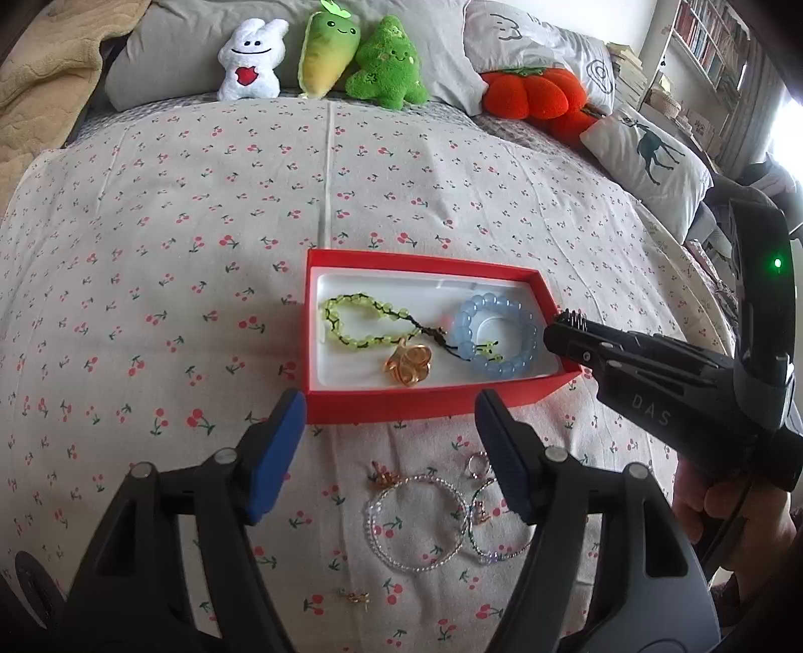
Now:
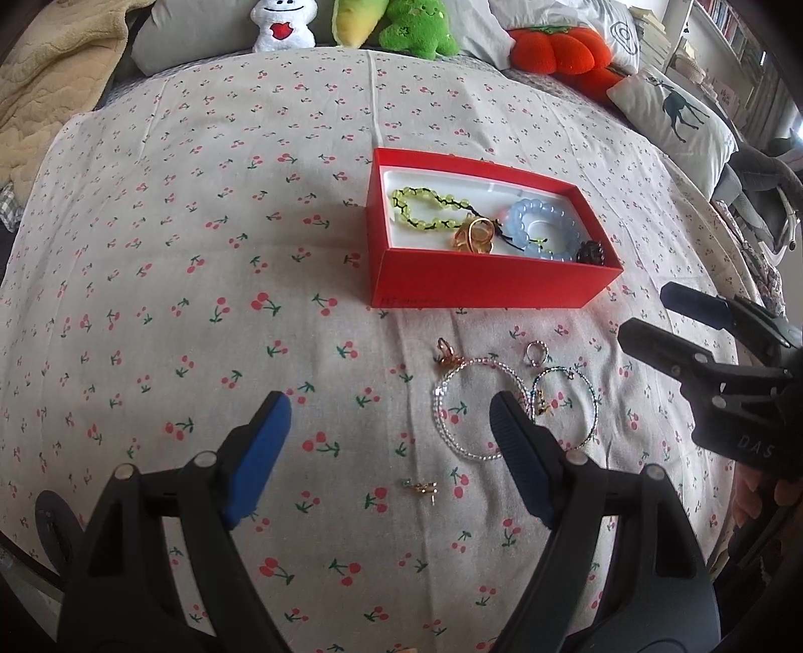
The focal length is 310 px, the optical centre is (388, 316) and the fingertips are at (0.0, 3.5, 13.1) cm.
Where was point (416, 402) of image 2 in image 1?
[349, 522]
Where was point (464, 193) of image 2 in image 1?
[408, 294]
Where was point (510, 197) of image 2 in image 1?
[461, 292]
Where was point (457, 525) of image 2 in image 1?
[391, 626]
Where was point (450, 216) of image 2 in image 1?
[386, 329]
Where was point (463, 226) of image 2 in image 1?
[401, 342]
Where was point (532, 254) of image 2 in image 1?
[476, 369]
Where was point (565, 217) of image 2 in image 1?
[523, 309]
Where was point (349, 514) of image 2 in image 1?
[288, 614]
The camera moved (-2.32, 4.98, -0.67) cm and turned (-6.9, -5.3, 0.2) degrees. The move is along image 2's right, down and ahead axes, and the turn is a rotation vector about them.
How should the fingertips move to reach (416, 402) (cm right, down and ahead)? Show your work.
In image 1: (349, 522)
Lens distortion: too large to triangulate
Depth by eye ≈ 16.7 cm
Right of the camera = (x − centre x) × depth ÷ focal length = (416 − 388) × 16.7 ÷ 310 = 1.5 cm
Down from the camera = (y − centre y) × depth ÷ focal length = (402 − 316) × 16.7 ÷ 310 = 4.6 cm
Offset = (right, down, depth) − fingertips = (1.5, 4.6, 16.7) − (0.0, 3.5, 13.1) = (1.5, 1.1, 3.6) cm
Between the fingers? no
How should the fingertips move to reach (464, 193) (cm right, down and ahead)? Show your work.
In image 1: (408, 294)
Lens distortion: too large to triangulate
Depth by eye ≈ 20.5 cm
Right of the camera ≈ 5.5 cm
Down from the camera ≈ -8.8 cm
Offset = (right, down, depth) − fingertips = (5.5, -8.8, 20.5) − (0.0, 3.5, 13.1) = (5.5, -12.3, 7.4) cm
Between the fingers? no
